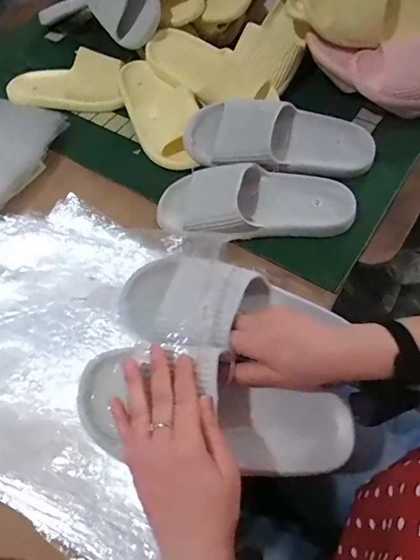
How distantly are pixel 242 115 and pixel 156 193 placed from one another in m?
0.18

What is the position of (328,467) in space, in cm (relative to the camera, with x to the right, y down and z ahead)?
(11.4, 18.1, 40.3)

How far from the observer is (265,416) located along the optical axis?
42.1cm

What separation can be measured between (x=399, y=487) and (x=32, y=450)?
355mm

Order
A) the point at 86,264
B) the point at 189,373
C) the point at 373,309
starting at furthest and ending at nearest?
the point at 373,309, the point at 86,264, the point at 189,373

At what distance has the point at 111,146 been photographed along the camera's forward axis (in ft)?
2.39

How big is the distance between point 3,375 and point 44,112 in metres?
0.49

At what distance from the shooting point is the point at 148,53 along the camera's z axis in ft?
2.42

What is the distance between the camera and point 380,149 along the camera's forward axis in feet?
2.21

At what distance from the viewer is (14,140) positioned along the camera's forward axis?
0.71m

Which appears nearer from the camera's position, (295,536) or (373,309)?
(295,536)

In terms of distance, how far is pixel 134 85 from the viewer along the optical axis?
0.76m

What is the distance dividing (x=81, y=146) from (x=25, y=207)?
0.476 feet

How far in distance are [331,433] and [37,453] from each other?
30.6cm

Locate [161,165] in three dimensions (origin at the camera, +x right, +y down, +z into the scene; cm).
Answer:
(-7.9, -18.8, 68.1)

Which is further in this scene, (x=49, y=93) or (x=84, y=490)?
(x=49, y=93)

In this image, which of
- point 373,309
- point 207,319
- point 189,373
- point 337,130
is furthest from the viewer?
point 373,309

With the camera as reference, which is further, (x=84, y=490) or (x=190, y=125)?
(x=190, y=125)

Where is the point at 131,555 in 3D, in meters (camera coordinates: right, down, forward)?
(-0.075, 0.262, 0.396)

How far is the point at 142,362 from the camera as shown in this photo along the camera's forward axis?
392 mm

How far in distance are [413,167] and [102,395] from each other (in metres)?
0.58

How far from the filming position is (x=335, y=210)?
0.60 metres

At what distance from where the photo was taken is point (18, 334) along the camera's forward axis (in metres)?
0.51
